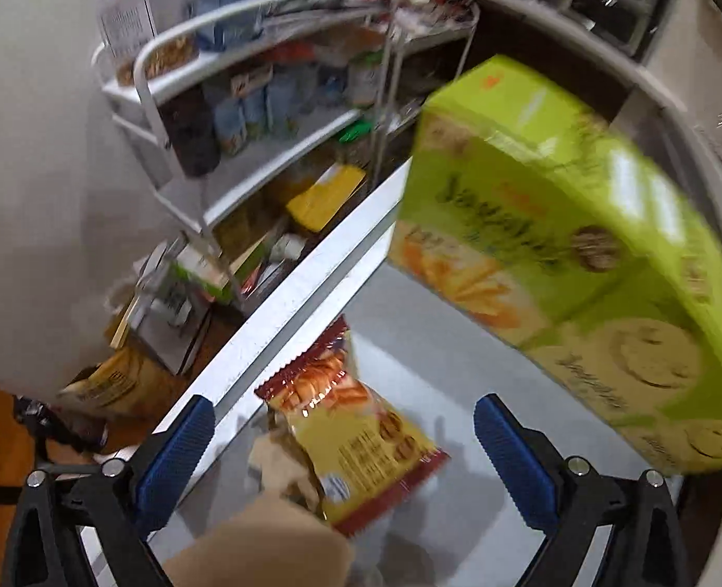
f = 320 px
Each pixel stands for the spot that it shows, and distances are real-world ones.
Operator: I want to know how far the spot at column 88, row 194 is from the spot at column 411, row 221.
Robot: 537 millimeters
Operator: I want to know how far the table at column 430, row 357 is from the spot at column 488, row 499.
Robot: 93 millimeters
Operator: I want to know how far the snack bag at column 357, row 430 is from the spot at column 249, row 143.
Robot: 581 millimeters
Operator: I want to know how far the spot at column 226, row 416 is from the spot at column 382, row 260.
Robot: 131 millimeters
